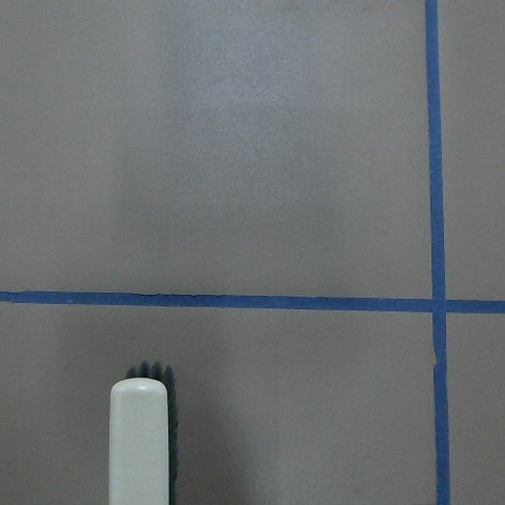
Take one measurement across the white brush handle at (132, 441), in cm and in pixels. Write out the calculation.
Actual size ≈ 3.8 cm
Opposite edges: (109, 441), (167, 441)
Size in pixels = 167 - 109 = 58 px
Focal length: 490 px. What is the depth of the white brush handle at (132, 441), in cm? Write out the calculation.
Distance from the camera = focal length × actual size / size in pixels = 490 × 3.8 / 58 = 32.1 cm
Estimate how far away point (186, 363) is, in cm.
37.9
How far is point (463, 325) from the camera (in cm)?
37.0
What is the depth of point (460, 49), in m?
0.395
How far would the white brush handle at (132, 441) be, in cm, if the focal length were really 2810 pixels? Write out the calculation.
Distance from the camera = focal length × actual size / size in pixels = 2810 × 3.8 / 58 = 184.1 cm
